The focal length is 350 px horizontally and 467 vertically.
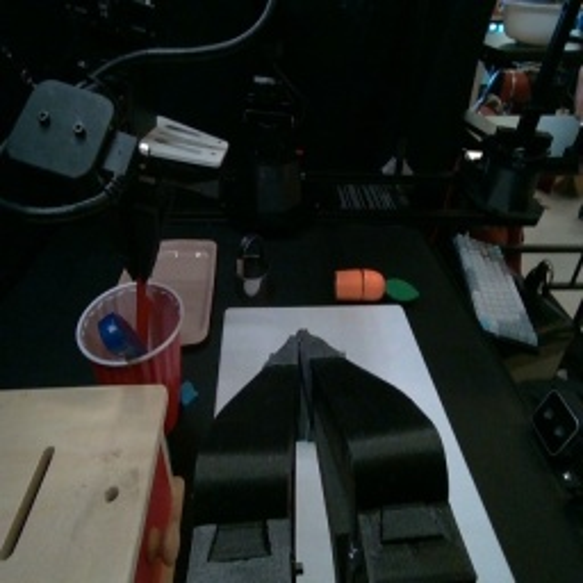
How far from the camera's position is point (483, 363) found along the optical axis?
1.661ft

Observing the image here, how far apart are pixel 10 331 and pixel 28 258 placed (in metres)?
0.173

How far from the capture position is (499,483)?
15.17 inches

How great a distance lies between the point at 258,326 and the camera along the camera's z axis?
543 millimetres

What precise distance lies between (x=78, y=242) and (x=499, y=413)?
29.80 inches

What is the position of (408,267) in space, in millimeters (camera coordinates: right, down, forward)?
(223, -43, 669)

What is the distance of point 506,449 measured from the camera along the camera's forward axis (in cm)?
41.4

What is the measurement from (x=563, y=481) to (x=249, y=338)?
0.404 meters

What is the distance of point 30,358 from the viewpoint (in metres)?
0.489

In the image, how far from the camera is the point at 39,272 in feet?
2.046

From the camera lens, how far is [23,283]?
23.67 inches

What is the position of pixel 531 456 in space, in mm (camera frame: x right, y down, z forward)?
(282, 140, 409)

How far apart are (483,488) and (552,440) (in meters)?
0.096

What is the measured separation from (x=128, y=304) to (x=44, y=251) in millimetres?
409

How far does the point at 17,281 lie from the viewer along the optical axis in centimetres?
60.5

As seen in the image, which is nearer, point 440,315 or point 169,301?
point 169,301

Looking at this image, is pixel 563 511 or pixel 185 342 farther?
pixel 185 342

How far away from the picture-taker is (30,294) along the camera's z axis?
58.2cm

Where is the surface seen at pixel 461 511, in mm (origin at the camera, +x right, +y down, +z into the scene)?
(175, 165, 359)

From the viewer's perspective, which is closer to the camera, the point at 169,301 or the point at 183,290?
the point at 169,301

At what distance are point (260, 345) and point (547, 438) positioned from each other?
1.207ft
